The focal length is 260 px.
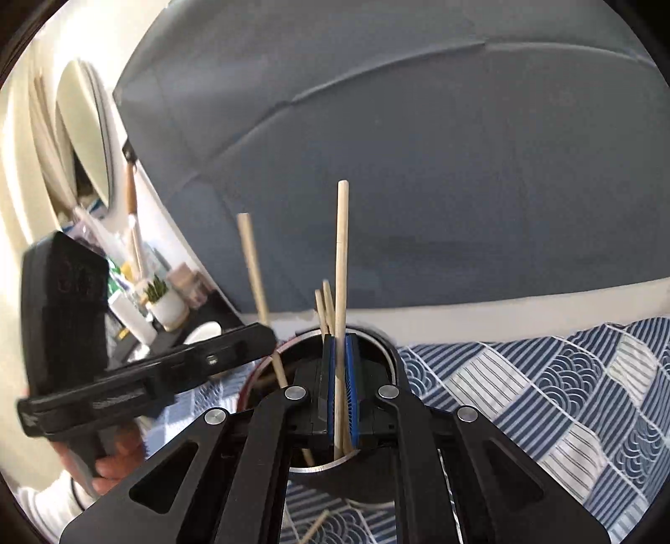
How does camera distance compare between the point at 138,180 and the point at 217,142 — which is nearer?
the point at 217,142

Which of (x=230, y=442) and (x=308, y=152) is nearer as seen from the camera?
(x=230, y=442)

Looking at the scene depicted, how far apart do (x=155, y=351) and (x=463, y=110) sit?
67.0 centimetres

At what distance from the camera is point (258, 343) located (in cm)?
13.7

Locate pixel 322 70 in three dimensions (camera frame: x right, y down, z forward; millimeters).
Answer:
(-12, -209, 196)

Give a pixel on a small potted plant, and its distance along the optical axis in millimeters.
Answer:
(166, 301), 479 millimeters

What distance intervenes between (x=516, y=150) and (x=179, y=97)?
0.441m

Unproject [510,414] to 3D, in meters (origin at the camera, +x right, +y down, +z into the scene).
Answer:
(0.181, 0.139, 0.191)

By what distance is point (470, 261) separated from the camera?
28.2 cm

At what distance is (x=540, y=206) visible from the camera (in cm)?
20.0

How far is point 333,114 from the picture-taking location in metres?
0.227

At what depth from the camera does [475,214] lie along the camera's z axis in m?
0.242

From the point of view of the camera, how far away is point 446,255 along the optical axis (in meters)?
0.291

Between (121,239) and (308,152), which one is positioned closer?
(308,152)

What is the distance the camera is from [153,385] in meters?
0.082

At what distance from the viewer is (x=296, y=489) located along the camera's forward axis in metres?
0.214

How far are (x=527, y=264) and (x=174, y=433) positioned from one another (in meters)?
0.603

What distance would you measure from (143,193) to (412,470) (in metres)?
0.655
